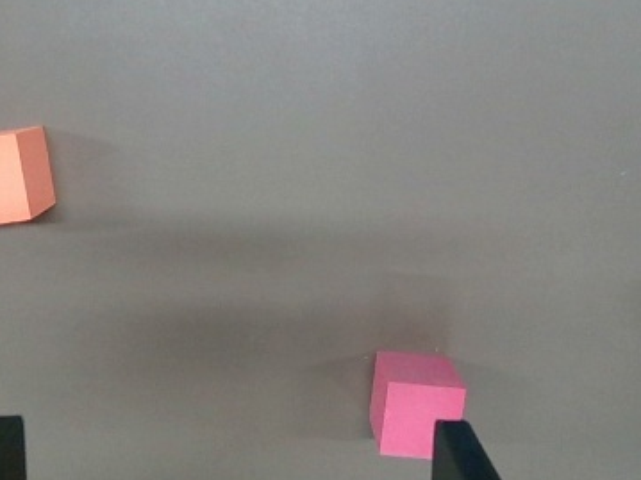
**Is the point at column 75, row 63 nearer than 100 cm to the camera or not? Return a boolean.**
true

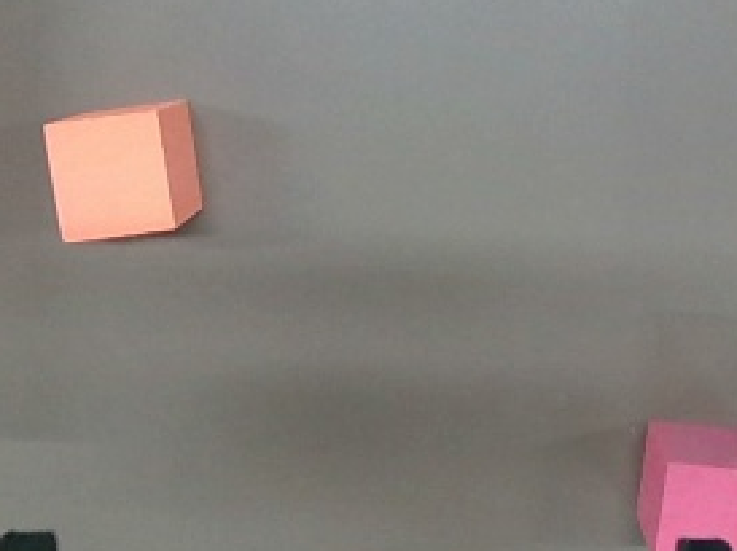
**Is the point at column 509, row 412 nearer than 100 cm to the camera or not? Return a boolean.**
true

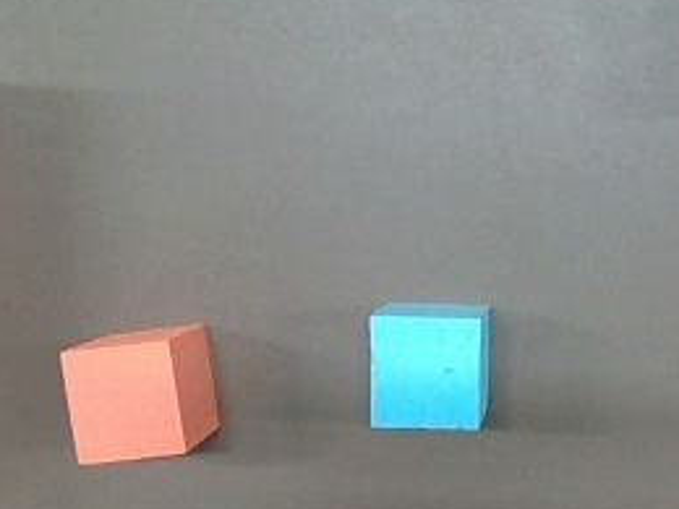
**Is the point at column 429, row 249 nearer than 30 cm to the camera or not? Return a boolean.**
false

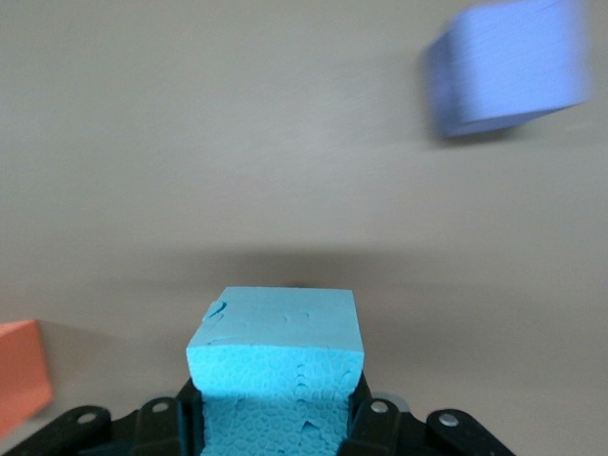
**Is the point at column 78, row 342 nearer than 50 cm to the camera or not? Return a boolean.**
true

